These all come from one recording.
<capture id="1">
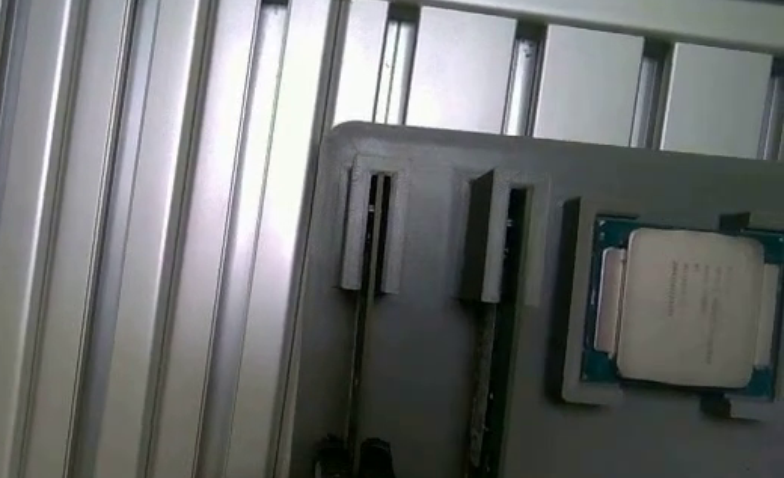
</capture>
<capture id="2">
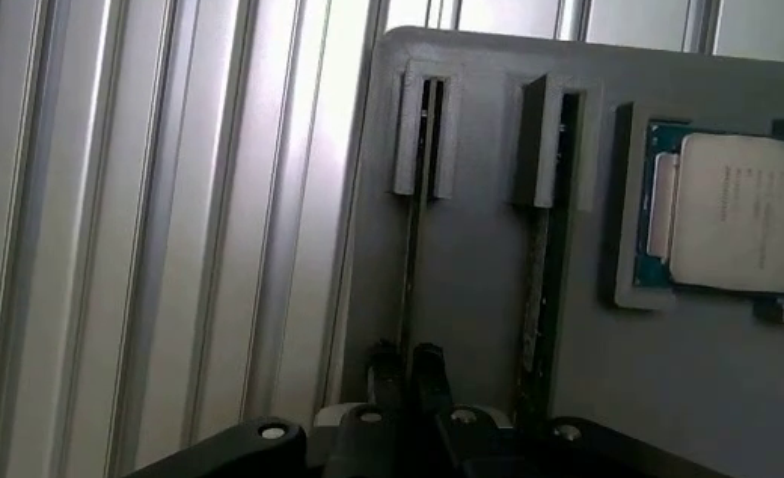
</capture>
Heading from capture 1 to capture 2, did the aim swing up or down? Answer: Down
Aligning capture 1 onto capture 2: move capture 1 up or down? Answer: Up
